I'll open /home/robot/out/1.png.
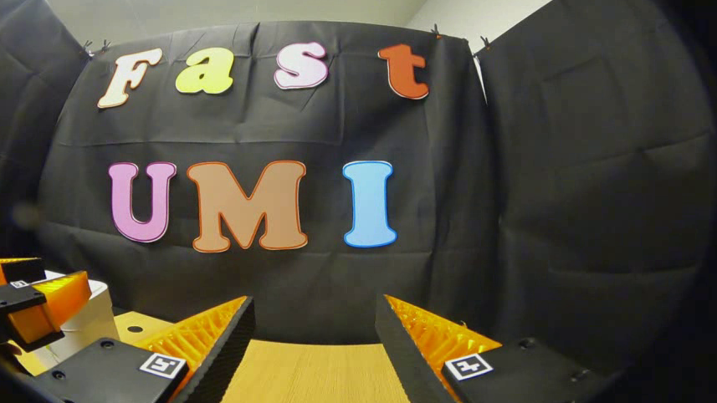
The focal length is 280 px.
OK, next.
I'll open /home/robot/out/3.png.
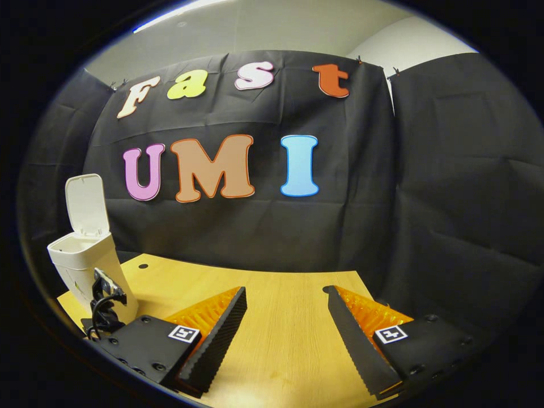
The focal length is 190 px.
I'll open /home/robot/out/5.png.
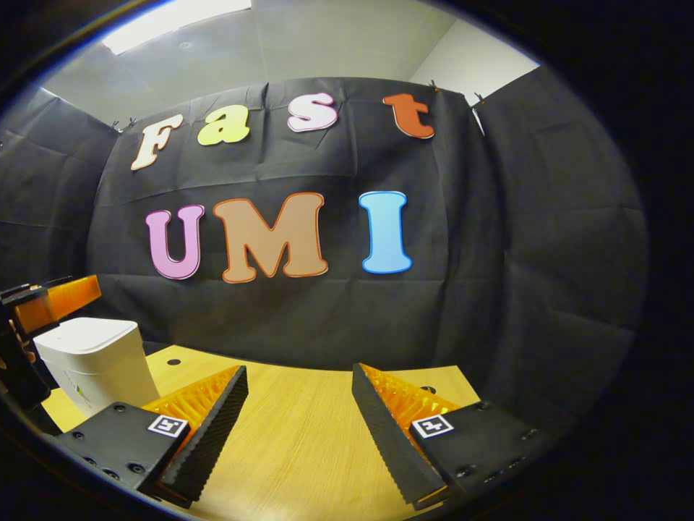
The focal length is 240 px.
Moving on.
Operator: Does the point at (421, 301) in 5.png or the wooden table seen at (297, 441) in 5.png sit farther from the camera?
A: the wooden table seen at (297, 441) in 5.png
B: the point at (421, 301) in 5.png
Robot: B
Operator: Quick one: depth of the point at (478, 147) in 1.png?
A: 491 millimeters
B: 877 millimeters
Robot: B
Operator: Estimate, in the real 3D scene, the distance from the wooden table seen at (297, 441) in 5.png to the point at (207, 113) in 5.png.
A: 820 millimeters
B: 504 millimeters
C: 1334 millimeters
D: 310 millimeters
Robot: C
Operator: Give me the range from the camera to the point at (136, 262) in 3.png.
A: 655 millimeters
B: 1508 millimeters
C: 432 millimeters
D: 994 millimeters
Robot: A
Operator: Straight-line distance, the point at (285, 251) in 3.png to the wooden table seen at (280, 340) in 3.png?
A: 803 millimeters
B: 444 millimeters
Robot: B
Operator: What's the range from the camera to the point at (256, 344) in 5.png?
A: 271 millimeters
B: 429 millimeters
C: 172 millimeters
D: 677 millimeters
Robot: D
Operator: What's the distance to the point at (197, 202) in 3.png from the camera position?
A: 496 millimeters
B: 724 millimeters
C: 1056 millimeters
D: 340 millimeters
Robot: B
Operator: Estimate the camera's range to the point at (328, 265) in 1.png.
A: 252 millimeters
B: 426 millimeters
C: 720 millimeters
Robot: C
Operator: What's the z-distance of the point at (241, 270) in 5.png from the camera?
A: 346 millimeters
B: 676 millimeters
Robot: B
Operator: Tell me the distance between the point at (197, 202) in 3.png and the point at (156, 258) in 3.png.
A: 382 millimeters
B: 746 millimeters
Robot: A
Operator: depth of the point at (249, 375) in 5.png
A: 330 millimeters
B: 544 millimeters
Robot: B
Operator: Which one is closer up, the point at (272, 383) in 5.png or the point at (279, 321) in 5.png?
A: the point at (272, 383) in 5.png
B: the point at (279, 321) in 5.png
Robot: A
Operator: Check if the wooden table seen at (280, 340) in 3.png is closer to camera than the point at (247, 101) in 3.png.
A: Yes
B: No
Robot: A
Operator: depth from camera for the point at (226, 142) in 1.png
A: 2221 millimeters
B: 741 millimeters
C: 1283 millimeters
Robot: B
